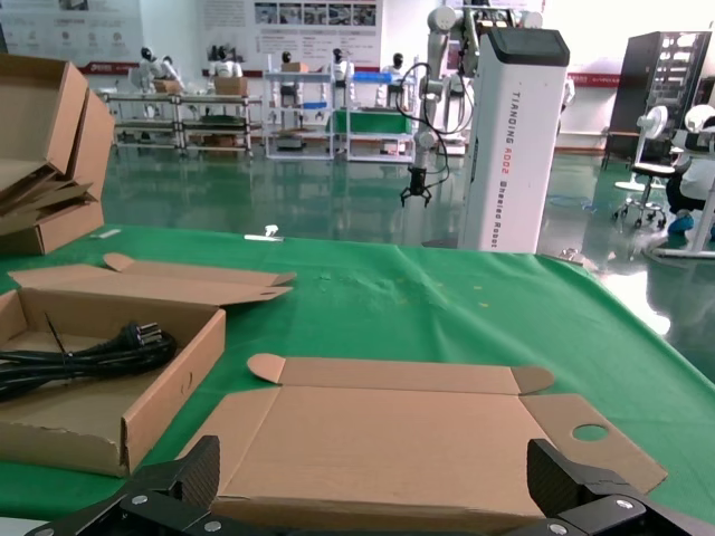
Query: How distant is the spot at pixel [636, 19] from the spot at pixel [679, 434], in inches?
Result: About 249.1 inches.
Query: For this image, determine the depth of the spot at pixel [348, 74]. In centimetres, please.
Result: About 466.6 centimetres.
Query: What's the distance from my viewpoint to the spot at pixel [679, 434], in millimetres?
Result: About 384 millimetres.
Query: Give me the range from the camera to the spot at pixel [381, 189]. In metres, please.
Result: About 4.094 metres.
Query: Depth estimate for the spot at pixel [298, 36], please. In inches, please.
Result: About 214.1 inches.
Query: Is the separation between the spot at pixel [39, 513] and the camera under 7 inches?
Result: No.
